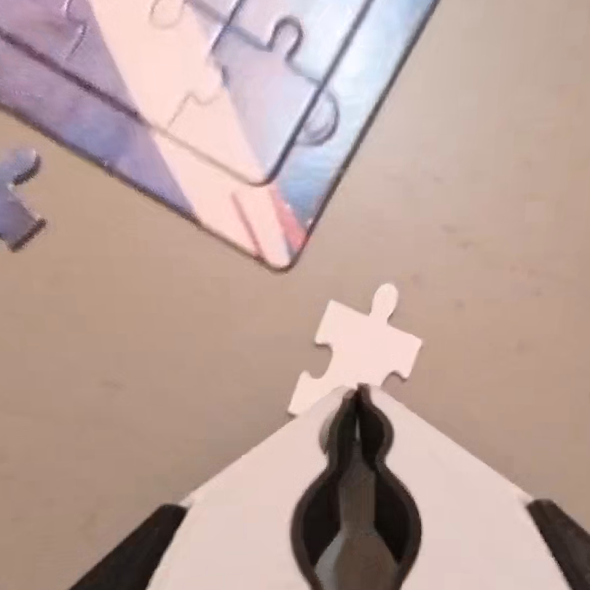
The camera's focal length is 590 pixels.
- Please tell me the depth of the surface at (358, 539) as seen from the camera.
- 0.150 meters
- Estimate the camera's range to the surface at (371, 324).
- 0.162 meters
- Relative to the camera, is the surface at (125, 74) farther off than the surface at (446, 583)? (Y/N)
- Y
- The surface at (167, 194): more than 0.07 meters from the lens or not? (Y/N)
- Y
